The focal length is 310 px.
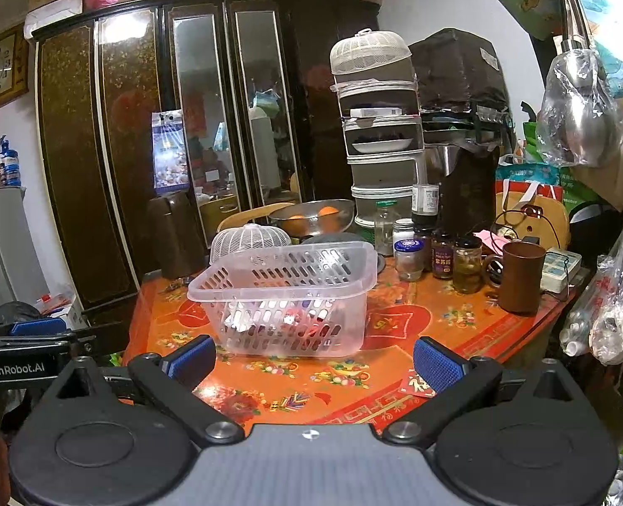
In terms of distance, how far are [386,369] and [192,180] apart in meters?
1.223

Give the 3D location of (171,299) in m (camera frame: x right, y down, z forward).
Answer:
(-0.375, 0.122, 0.765)

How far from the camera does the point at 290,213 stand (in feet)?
3.803

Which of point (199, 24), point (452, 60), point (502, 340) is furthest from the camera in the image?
point (199, 24)

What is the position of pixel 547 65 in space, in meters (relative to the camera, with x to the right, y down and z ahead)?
(0.692, -0.565, 0.588)

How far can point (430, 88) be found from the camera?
3.721 ft

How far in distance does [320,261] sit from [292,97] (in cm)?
119.5

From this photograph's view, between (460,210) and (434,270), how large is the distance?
16.3cm

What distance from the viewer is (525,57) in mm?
909

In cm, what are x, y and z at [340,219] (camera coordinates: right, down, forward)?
(9.4, -11.1, 101.0)

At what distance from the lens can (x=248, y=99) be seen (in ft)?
4.503

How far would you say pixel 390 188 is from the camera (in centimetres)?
83.8

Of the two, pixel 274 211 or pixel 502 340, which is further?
pixel 274 211

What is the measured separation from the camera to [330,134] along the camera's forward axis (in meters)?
1.601

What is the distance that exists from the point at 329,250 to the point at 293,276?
0.288 feet

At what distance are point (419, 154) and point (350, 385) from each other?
679 millimetres

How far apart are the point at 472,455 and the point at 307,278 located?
55.0 centimetres

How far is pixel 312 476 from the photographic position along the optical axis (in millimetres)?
43

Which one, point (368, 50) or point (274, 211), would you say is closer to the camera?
point (368, 50)

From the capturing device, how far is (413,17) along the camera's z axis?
1354 millimetres

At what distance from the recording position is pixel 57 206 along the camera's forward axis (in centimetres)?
105.0

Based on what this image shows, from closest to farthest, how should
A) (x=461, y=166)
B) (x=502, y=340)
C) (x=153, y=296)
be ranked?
(x=502, y=340), (x=461, y=166), (x=153, y=296)

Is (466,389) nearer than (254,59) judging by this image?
Yes
